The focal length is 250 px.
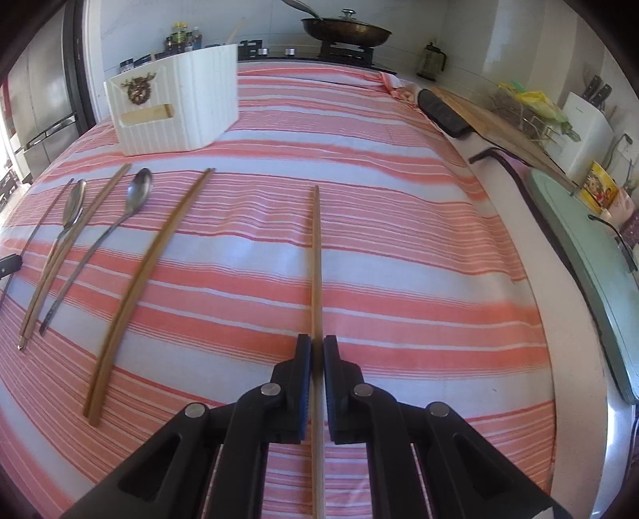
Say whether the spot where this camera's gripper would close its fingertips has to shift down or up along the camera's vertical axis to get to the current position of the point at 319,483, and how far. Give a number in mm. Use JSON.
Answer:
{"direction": "down", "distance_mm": 58}

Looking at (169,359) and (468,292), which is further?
(468,292)

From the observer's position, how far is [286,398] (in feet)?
0.235

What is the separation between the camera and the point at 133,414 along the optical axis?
8.9cm

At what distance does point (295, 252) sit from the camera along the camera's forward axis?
0.160 m

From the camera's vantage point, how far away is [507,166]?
0.571ft

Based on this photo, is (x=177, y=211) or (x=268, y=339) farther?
(x=177, y=211)

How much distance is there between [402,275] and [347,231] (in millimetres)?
50

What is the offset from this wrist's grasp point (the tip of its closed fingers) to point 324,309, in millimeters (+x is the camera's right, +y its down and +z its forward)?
(4, -18, 10)

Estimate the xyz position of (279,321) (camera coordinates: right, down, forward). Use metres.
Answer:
(-0.020, 0.025, 0.132)

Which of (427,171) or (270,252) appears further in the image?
(427,171)

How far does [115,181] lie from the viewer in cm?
19.5

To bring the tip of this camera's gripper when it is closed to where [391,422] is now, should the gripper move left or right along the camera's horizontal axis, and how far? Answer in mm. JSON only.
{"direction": "right", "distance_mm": 20}

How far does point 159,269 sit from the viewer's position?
143 millimetres

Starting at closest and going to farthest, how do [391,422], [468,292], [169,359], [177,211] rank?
[391,422]
[169,359]
[468,292]
[177,211]

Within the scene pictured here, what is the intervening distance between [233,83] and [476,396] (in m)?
0.403

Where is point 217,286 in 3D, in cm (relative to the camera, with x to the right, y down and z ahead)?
(-5.9, 0.7, 14.0)

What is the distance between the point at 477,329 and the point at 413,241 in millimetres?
81

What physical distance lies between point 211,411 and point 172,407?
0.180ft

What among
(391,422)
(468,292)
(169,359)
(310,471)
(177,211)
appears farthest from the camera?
(177,211)

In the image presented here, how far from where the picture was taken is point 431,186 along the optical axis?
0.720 feet

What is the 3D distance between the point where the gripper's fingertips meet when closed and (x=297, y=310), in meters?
0.022

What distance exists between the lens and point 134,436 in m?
0.082

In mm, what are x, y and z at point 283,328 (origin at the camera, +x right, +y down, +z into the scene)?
(-17, 28, 130)

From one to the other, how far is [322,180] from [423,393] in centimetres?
18.5

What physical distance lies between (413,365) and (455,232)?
0.422 ft

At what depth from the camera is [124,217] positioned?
0.166 metres
